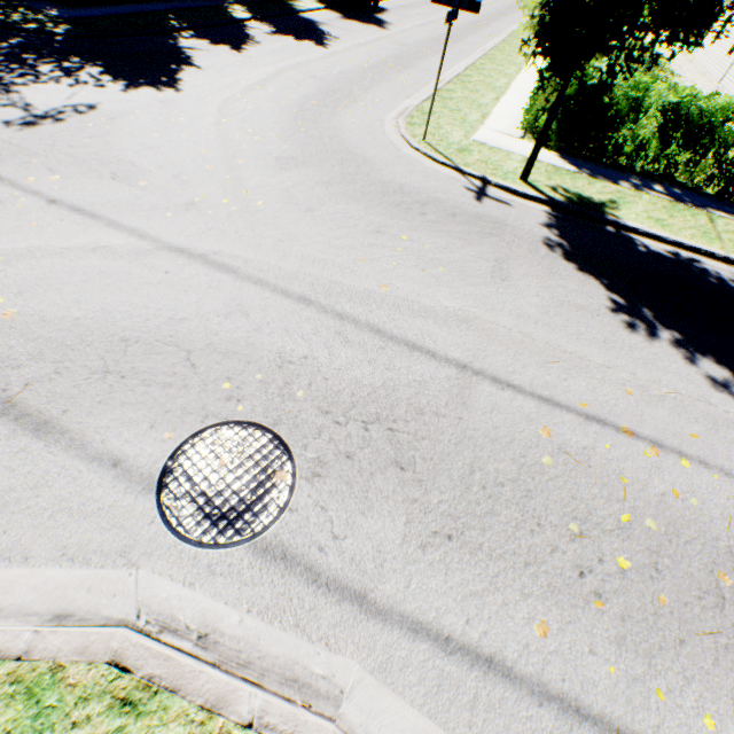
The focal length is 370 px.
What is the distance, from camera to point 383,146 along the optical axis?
848 cm

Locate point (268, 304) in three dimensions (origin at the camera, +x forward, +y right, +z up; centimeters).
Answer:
(465, -124, 79)

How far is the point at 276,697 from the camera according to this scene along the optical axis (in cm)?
235

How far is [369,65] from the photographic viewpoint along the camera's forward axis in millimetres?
13078

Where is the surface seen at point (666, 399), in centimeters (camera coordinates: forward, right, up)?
(456, 373, -41)

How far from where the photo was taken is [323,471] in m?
3.39

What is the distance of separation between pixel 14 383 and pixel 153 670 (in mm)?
2919

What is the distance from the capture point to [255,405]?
3.70 meters

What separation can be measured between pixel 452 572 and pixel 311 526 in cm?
121

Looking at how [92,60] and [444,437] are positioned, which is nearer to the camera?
[444,437]

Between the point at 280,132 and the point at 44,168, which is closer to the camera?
the point at 44,168

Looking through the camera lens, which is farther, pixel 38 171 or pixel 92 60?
pixel 92 60

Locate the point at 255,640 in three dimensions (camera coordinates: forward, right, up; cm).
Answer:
(255, -78, -190)

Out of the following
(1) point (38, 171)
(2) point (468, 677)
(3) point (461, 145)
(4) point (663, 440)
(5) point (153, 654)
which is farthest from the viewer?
(3) point (461, 145)

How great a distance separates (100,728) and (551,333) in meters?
5.65

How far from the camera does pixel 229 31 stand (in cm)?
1353

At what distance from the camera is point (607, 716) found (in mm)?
2535

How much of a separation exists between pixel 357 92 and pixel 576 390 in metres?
11.0

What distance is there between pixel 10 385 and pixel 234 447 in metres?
2.22

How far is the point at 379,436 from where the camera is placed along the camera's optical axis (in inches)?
146

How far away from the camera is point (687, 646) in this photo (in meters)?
2.88

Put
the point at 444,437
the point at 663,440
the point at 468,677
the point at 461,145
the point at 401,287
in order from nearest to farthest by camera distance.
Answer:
the point at 468,677 < the point at 444,437 < the point at 663,440 < the point at 401,287 < the point at 461,145

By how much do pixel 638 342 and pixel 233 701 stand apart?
237 inches
